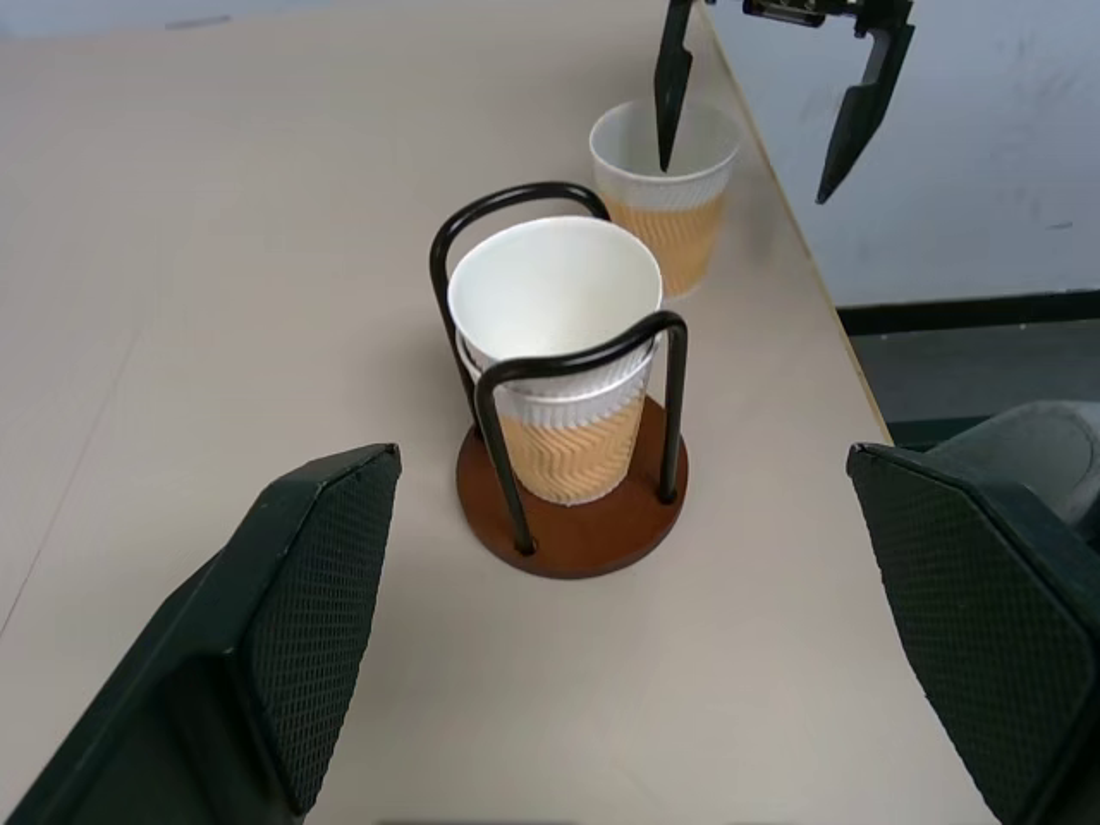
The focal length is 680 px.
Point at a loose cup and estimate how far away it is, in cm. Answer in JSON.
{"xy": [674, 193], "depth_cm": 31.3}
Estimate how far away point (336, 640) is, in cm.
7.8
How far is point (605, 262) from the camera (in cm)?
25.0
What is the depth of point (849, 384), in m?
0.325
